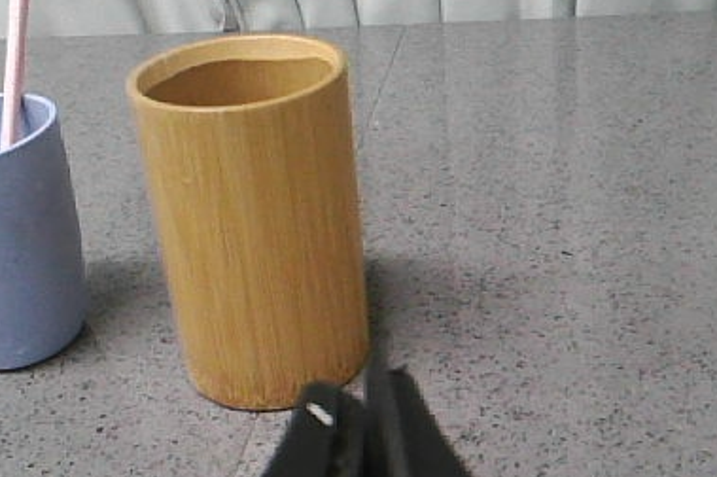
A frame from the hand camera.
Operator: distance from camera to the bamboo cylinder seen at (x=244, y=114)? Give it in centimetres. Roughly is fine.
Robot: 32 cm
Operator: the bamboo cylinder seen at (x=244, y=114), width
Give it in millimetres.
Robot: 78 mm
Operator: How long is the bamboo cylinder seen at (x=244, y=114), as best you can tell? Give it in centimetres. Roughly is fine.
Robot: 15 cm
